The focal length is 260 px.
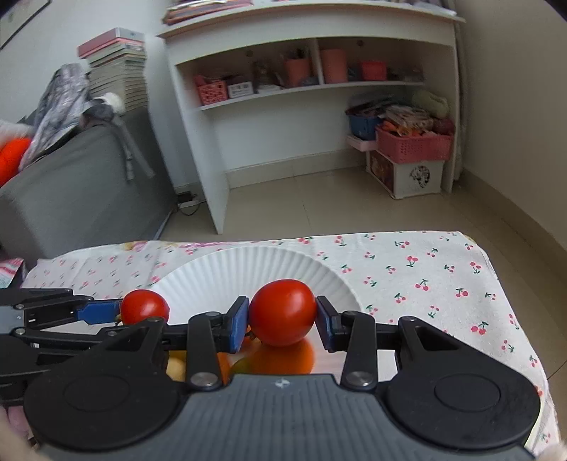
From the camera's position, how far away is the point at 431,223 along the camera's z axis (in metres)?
0.83

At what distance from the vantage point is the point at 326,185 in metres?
1.17

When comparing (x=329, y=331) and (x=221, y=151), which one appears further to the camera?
(x=221, y=151)

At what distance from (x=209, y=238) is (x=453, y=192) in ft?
3.38

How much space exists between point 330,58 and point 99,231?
99.7cm

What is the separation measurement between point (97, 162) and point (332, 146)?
103.3 centimetres

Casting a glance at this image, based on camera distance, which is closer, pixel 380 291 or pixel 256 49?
pixel 380 291

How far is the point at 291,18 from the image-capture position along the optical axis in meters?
0.56

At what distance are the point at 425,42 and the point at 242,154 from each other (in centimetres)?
100.0

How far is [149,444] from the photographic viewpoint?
3.3cm

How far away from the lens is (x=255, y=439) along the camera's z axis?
0.127 ft

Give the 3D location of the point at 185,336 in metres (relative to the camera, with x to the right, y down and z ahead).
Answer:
(-0.034, 0.034, 0.087)

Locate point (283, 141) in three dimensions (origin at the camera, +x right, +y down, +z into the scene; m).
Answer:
(0.011, -0.477, 1.198)

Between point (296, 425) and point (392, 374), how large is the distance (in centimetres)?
16.7

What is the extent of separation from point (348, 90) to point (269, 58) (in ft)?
1.29

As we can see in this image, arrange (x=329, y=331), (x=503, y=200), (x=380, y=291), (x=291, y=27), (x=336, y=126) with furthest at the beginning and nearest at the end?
(x=336, y=126) > (x=503, y=200) > (x=291, y=27) > (x=380, y=291) > (x=329, y=331)

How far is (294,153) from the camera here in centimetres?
123.9

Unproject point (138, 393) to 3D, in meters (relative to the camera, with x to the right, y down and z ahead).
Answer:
(-0.032, 0.034, 0.046)

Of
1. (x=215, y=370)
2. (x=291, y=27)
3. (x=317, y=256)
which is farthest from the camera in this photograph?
(x=291, y=27)

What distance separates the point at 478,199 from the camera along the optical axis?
2.847 ft

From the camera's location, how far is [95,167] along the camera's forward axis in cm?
59.0

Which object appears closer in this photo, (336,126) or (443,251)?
(443,251)

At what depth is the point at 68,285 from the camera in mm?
331
